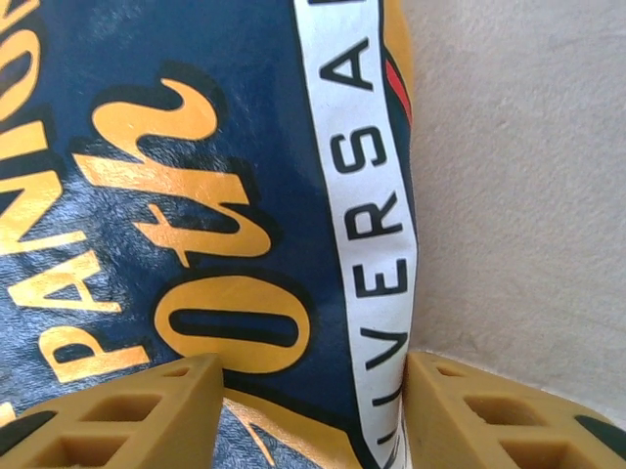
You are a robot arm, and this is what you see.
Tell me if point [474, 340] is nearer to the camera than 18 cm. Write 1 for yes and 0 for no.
1
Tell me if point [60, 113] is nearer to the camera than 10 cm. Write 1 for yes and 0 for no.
1
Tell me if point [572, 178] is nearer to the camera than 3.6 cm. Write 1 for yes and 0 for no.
0
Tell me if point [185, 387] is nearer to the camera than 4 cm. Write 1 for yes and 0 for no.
0
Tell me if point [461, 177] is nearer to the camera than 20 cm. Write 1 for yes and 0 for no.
1
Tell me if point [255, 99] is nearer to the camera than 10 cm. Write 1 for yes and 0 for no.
1
